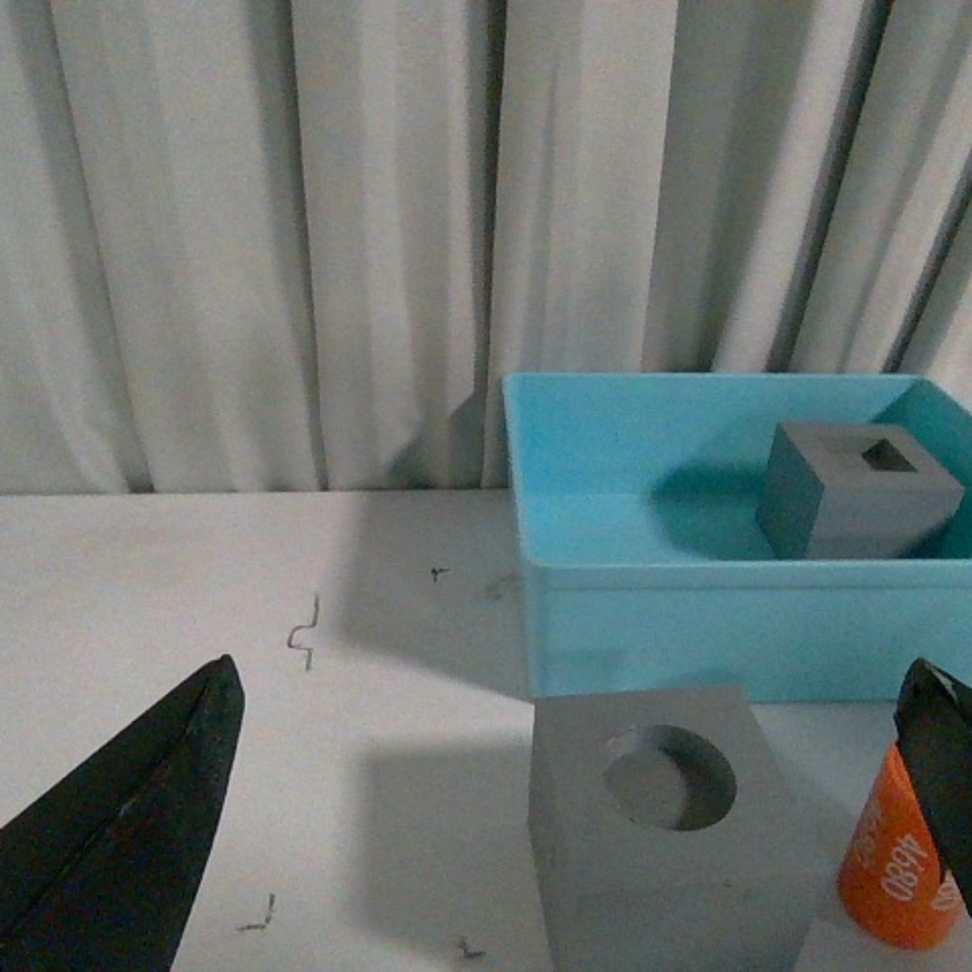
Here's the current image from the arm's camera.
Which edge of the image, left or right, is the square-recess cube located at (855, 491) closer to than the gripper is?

Right

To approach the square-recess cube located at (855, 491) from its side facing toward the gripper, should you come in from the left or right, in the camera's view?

Left

